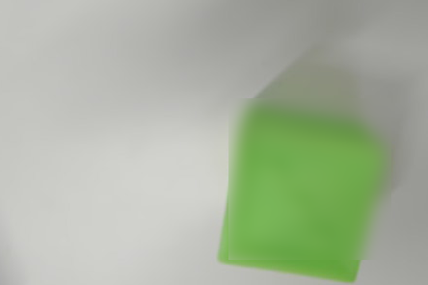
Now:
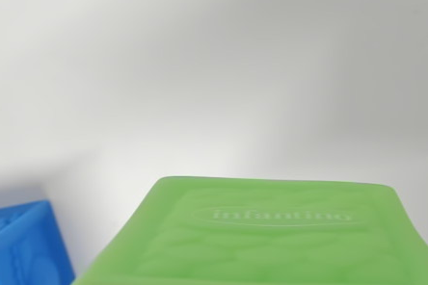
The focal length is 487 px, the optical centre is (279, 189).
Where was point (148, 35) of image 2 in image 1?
[26, 80]
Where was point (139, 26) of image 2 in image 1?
[16, 72]
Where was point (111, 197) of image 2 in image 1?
[2, 224]
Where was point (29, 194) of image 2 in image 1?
out of view
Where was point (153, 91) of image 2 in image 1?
[34, 130]
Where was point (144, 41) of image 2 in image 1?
[22, 86]
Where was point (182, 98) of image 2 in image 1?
[60, 136]
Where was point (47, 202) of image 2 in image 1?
out of view
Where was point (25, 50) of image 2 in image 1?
out of view
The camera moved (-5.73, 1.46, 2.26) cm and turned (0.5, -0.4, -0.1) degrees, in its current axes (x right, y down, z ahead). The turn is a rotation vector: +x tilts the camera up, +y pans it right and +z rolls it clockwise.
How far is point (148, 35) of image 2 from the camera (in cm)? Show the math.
Same point in image 1: (26, 80)
Lens distortion: small
With the camera's turn undone = (26, 80) rotated by (-0.5, 0.4, 0.1) degrees = (31, 84)
Shift in x = 31 − 148 = -117 px
Pixels from centre = 31 − 279 = -248 px
Depth = (focal length × move right − pixels from centre × move ahead) / shift = (487 × (-5.73) − (-248) × 2.26) / (-117) = (-2790.51 − (-560.48)) / (-117) = -2230.03 / (-117) = 19.1 cm
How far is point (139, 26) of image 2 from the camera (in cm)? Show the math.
Same point in image 1: (16, 72)
Lens distortion: small
With the camera's turn undone = (16, 72) rotated by (-0.5, 0.4, 0.1) degrees = (21, 76)
Shift in x = 21 − 139 = -118 px
Pixels from centre = 21 − 279 = -258 px
Depth = (focal length × move right − pixels from centre × move ahead) / shift = (487 × (-5.73) − (-258) × 2.26) / (-118) = (-2790.51 − (-583.08)) / (-118) = -2207.43 / (-118) = 18.7 cm
